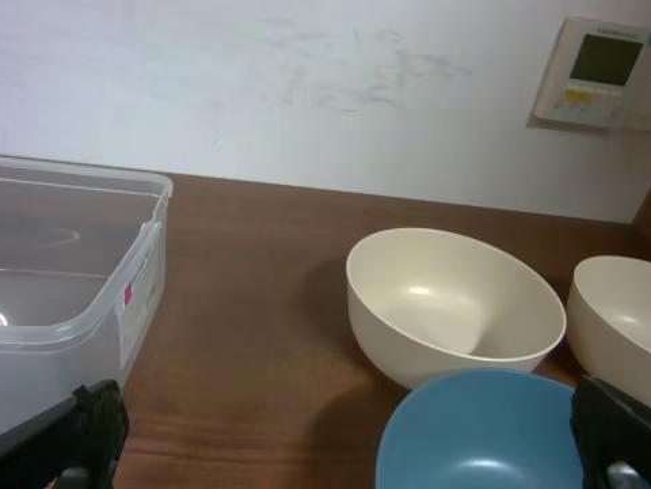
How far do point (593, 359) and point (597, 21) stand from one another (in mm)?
432

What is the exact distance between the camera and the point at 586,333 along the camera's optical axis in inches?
13.21

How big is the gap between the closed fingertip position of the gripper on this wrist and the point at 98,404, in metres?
0.048

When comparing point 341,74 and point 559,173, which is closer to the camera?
point 341,74

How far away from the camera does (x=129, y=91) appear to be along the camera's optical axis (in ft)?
1.835

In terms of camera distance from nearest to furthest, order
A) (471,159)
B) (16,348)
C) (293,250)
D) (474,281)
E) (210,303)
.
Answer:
(16,348), (210,303), (474,281), (293,250), (471,159)

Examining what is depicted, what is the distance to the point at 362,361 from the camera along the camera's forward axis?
0.349m

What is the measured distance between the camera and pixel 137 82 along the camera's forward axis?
554mm

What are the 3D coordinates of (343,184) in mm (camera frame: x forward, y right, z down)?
(637, 27, -87)

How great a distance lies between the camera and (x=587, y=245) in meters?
0.603

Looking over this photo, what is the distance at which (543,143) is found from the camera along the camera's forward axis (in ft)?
2.021

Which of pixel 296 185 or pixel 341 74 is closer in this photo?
pixel 341 74

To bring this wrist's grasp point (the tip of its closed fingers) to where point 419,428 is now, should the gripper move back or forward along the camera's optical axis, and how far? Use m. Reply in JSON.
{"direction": "forward", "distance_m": 0.155}

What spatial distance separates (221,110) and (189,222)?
0.548ft

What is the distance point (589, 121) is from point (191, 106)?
53.9cm

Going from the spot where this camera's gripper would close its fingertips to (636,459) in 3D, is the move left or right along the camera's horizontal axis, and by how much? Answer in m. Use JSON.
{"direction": "right", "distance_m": 0.051}

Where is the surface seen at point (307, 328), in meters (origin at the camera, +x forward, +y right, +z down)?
(0.376, -0.015, 0.071)

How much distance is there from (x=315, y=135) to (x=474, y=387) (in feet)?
1.385

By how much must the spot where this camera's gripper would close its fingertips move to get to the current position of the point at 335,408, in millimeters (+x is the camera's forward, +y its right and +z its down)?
(213, 5, 80)

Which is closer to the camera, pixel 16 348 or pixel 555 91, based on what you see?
pixel 16 348

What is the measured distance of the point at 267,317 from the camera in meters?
0.379

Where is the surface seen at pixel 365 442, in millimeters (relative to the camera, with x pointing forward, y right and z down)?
(287, 26, 129)

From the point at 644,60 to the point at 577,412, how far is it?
0.649 meters

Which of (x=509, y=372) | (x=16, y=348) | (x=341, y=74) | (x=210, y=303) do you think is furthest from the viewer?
(x=341, y=74)

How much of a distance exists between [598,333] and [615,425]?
0.289 m

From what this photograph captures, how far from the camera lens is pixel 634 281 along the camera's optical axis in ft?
1.377

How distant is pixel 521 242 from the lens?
0.580 meters
